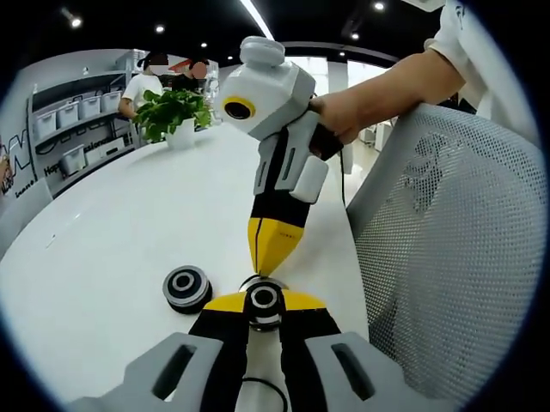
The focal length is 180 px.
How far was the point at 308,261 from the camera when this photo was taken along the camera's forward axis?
174 millimetres

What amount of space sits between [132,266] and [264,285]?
0.161 m

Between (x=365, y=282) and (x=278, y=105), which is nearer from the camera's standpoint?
(x=278, y=105)

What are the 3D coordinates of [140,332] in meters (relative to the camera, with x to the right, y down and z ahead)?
(-0.112, 0.105, 0.097)

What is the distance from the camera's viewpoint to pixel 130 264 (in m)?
0.162

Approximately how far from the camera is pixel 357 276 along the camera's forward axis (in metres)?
0.151

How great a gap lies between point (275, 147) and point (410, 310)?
7.52 inches

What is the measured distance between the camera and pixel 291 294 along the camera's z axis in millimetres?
104

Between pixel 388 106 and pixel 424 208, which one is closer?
pixel 424 208

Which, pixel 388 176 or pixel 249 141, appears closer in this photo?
pixel 388 176

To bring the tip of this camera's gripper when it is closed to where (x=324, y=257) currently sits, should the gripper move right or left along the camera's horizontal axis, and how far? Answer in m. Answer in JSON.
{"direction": "right", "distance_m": 0.050}

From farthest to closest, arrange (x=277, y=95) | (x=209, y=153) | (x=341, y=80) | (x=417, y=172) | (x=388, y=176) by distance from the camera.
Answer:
(x=341, y=80) → (x=209, y=153) → (x=388, y=176) → (x=417, y=172) → (x=277, y=95)

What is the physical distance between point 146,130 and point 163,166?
301mm

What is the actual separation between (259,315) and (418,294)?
0.133 metres

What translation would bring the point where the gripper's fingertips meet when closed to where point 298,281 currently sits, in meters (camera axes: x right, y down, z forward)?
(0.020, 0.006, 0.037)

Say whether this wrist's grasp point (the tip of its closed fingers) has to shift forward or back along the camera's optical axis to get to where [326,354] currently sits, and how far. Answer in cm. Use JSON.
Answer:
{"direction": "back", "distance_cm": 6.9}

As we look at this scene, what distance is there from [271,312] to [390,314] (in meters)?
0.107

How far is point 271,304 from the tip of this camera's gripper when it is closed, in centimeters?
0.8

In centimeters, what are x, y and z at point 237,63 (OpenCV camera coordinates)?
(-106.4, -454.2, 418.7)

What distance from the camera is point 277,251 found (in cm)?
13.1

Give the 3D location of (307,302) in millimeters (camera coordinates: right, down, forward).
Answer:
(20, 52, 92)

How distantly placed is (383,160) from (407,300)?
180 millimetres

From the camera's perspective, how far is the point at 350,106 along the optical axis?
161mm

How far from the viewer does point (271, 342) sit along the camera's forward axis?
0.344ft

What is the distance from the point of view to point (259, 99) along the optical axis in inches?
4.68

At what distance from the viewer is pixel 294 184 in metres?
0.123

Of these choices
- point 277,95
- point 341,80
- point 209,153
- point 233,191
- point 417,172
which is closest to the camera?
point 277,95
